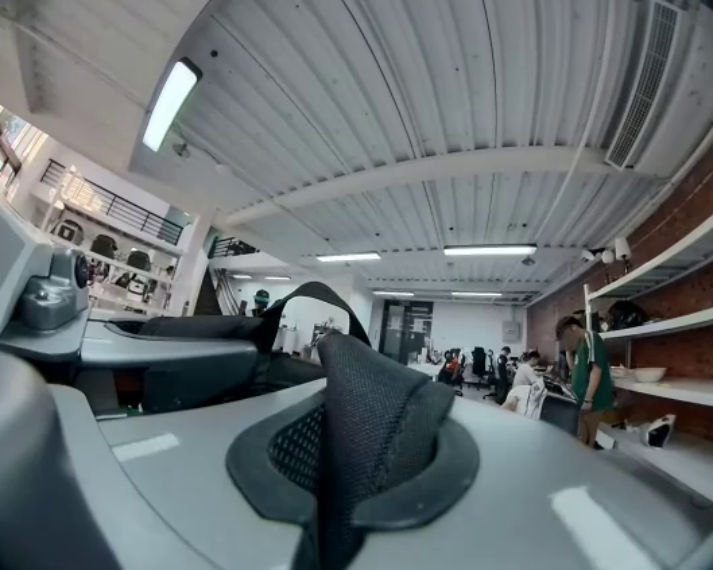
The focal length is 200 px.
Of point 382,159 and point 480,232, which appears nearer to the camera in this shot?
point 382,159

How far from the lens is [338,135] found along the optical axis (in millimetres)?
1628

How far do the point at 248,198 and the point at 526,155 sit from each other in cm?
356.5

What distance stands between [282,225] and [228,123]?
2.19m

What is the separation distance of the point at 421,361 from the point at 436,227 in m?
3.09

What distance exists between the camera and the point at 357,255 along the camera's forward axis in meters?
3.39

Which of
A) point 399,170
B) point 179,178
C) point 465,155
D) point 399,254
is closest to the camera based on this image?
point 465,155

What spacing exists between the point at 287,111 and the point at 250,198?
1823 millimetres

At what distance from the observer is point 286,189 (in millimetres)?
2554

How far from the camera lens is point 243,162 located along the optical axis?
6.788 ft

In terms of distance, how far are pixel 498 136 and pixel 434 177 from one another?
677 mm

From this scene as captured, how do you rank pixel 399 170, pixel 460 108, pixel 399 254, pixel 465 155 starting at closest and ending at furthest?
pixel 460 108 → pixel 465 155 → pixel 399 170 → pixel 399 254

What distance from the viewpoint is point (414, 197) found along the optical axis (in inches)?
92.03

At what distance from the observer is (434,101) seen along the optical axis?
1146 mm

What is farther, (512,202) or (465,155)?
(512,202)

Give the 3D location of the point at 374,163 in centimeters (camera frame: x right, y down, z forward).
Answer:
(18.3, -127.0, 192.6)

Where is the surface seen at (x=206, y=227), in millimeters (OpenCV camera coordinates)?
(-2667, -1013, 3068)

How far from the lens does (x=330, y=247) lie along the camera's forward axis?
434.8 centimetres

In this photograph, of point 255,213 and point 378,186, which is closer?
point 378,186

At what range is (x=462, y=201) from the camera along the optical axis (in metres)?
2.22

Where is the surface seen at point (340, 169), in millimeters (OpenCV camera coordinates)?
(-183, -1297, 2079)

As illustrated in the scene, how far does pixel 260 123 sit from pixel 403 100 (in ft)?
4.37

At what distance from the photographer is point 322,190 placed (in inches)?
88.84
